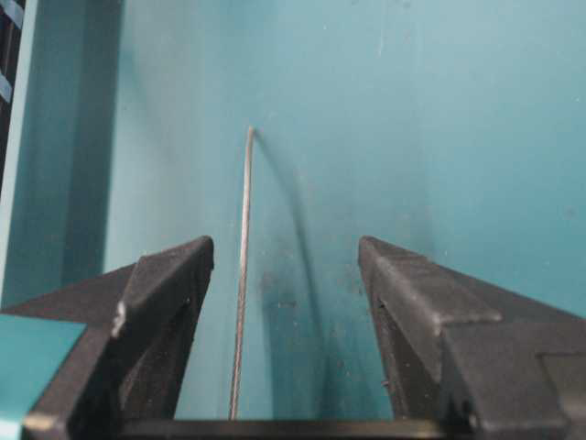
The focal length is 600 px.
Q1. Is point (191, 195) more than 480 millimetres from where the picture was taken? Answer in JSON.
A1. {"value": false}

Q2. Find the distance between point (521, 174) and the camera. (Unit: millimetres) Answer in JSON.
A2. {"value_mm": 202}

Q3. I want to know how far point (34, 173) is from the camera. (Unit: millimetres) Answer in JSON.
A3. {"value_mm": 210}

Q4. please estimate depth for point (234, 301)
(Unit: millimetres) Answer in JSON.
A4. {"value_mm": 194}

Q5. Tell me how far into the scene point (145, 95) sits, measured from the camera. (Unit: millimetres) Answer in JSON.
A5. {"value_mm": 216}

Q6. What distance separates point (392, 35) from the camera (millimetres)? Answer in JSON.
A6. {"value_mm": 218}

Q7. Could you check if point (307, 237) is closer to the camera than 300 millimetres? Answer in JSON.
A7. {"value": true}

